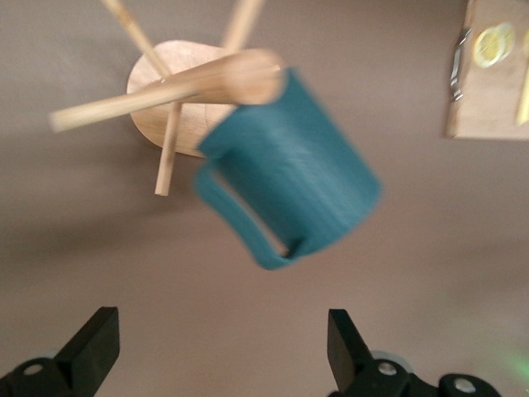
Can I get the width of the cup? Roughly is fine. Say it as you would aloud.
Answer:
eight centimetres
